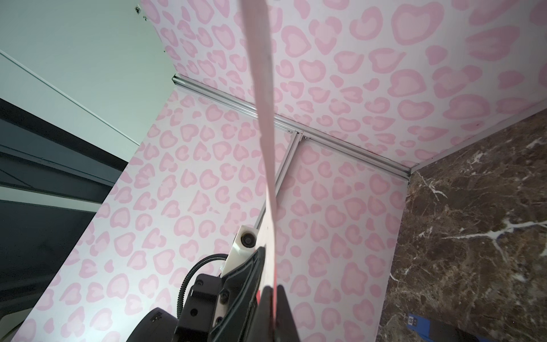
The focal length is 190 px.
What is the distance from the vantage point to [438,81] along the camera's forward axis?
38.5cm

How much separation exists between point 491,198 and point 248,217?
58.1 cm

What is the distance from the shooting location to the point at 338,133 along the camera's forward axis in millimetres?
678

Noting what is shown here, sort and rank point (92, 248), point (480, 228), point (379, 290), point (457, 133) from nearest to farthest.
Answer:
1. point (480, 228)
2. point (457, 133)
3. point (379, 290)
4. point (92, 248)

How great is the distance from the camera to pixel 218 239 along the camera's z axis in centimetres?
64.4

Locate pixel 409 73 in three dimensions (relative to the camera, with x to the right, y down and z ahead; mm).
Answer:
(286, -191, 399)

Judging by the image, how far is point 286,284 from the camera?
602mm

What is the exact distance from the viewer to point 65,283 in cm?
61.9

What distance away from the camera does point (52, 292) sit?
61.2 cm

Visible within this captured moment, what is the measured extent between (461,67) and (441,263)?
35.4 centimetres

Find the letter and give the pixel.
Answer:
(263, 88)

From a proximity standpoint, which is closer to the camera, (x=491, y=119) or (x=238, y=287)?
(x=238, y=287)

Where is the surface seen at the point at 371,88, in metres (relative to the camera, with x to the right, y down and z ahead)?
(0.243, -0.190, 0.469)

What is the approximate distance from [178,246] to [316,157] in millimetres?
562

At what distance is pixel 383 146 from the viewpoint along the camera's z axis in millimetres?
630

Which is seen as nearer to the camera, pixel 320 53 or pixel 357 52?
pixel 357 52

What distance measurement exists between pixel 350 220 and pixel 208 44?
703 millimetres

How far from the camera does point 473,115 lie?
410 mm
